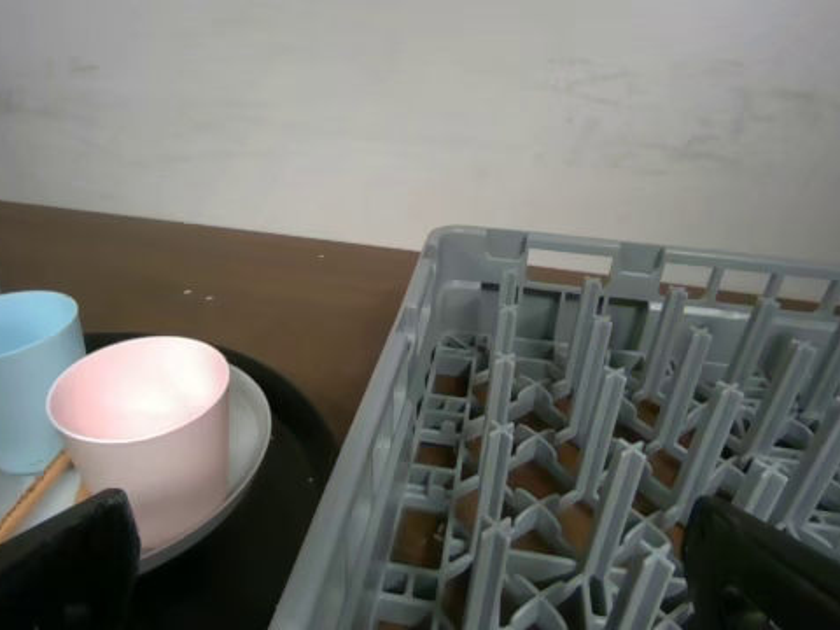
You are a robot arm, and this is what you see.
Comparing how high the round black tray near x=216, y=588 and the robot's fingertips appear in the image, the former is lower.
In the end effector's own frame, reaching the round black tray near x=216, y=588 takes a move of 8.9 centimetres left, 15.9 centimetres down and 11.7 centimetres forward.
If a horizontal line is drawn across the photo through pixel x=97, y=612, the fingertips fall above it.
